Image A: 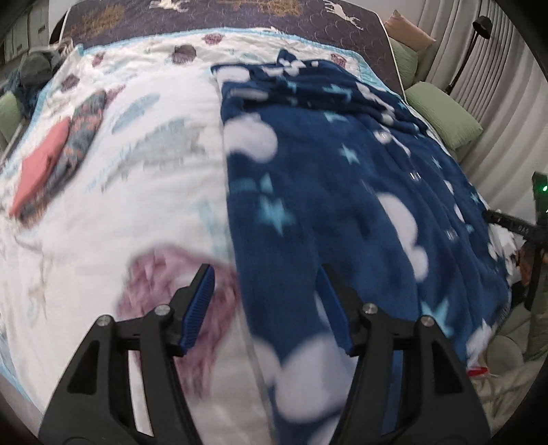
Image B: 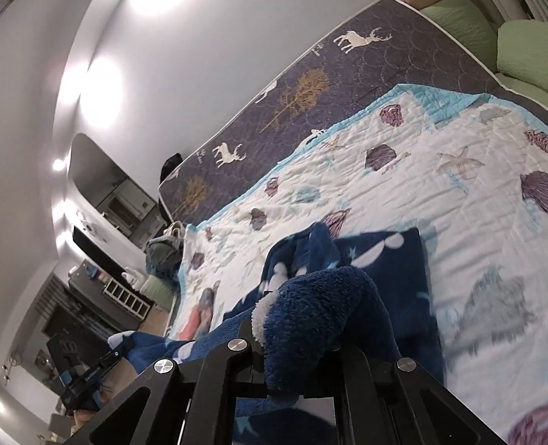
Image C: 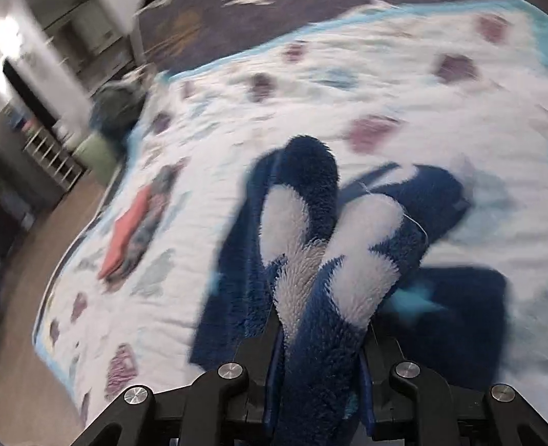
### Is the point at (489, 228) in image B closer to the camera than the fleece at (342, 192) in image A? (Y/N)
N

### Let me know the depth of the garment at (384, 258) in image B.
Around 11.9 inches

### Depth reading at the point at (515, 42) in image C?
Around 18.9 inches

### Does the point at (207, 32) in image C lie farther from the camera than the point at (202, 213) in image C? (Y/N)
Y

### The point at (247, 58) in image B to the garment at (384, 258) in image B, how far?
Around 52.6 inches

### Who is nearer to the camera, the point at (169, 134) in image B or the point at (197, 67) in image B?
The point at (197, 67) in image B

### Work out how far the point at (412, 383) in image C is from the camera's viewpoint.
Around 2.5 inches

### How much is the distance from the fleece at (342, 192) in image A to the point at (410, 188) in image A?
Around 4.0 inches

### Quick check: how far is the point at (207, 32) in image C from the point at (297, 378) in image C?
Around 53.9 inches

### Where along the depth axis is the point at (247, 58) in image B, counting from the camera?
Around 44.9 inches

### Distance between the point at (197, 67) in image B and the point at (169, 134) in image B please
Around 20.7 inches

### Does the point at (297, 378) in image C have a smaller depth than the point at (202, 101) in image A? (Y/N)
Y

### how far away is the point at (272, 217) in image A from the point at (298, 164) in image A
Around 3.0 inches

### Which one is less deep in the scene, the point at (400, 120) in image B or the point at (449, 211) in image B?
The point at (449, 211) in image B

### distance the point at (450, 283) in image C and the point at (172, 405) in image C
Around 9.7 inches

